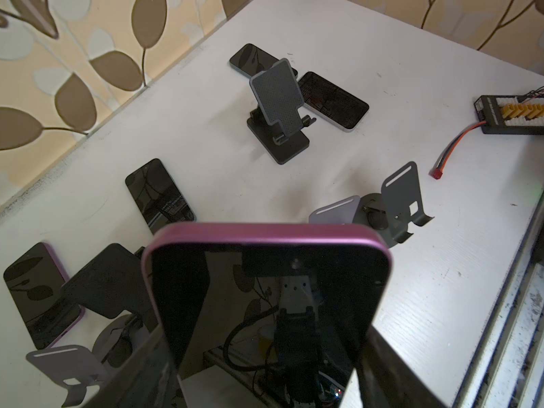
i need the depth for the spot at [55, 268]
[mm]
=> Roughly 347 millimetres.
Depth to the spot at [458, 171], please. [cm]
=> About 37.9 centimetres from the camera.
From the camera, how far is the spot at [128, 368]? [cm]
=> 6.7 centimetres or so.
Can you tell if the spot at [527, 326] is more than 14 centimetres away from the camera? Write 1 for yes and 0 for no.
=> 1
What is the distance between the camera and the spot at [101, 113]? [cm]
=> Approximately 47.5 centimetres.
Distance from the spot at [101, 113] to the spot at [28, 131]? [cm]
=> They're about 12.4 centimetres apart.
